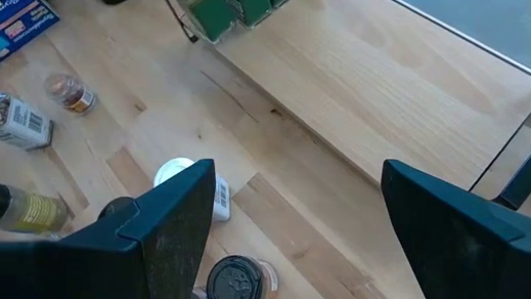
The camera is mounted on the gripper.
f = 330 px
**How far left/right must the TCP travel to sit in line with the white-topped jar at (5, 120), in millimetres? Reply in plain English.**
Estimate: 328 mm to the left.

**After going 100 mm forward, am I still short of the white-topped jar at (5, 120)?**
Yes.

